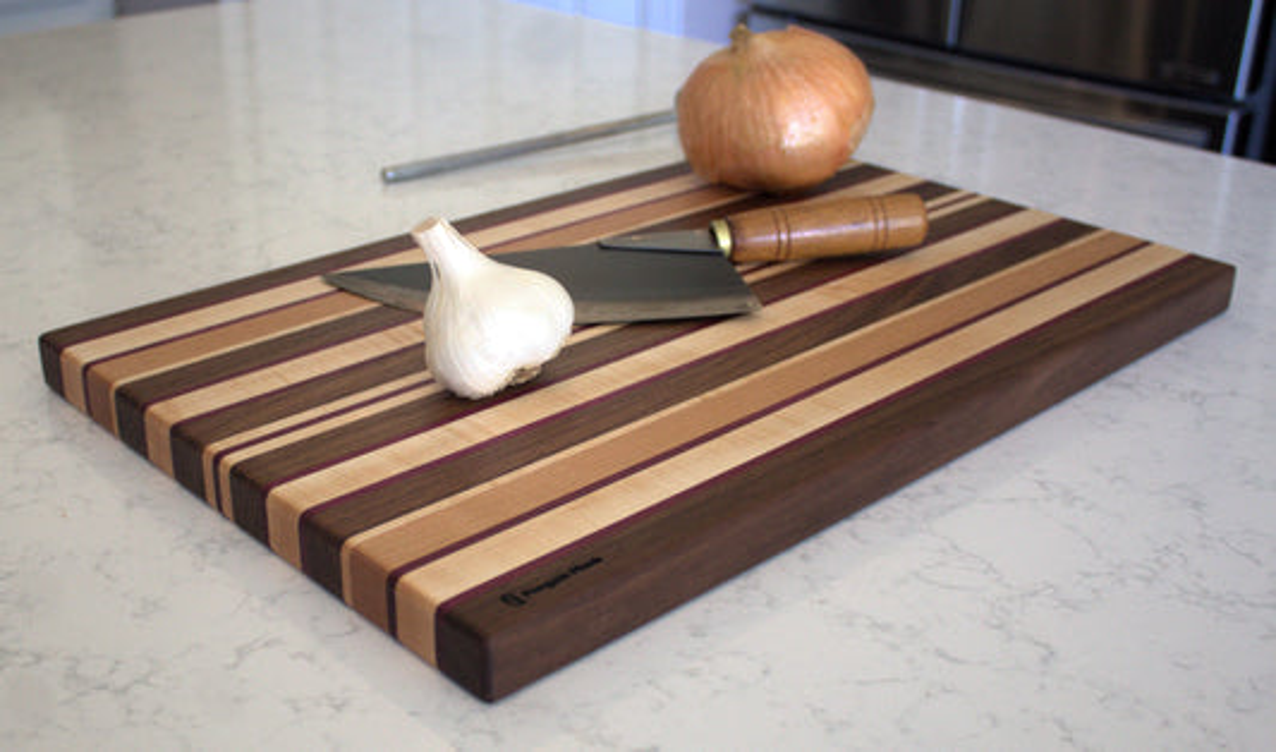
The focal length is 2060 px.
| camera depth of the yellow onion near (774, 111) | 99.7 cm |
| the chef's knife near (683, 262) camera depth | 92.3 cm |
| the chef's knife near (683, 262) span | 26.7 cm |
